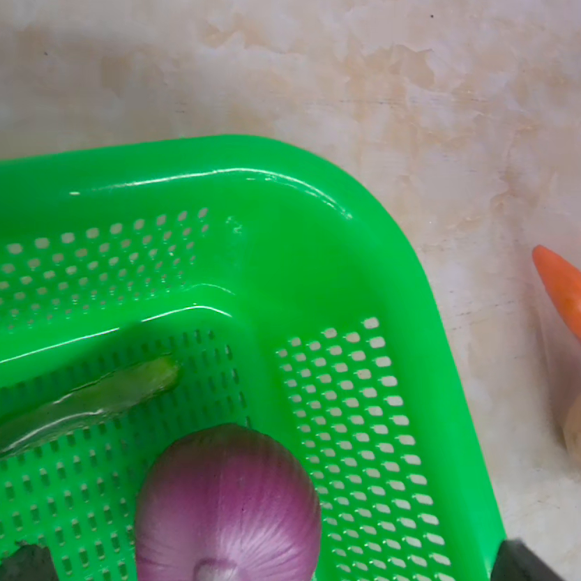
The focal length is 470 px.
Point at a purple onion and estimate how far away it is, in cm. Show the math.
Position in the image: (228, 503)
Opposite edges: (143, 486), (313, 572)
Size in the image = √((313 − 143)² + (572 − 486)²) = 191 px
True size ≈ 7.1 cm
Distance from the camera = focal length × true size / size in the image = 470 × 7.1 / 191 = 17.5 cm
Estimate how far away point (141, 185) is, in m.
0.138
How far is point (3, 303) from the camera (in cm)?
16.4
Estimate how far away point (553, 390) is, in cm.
32.6
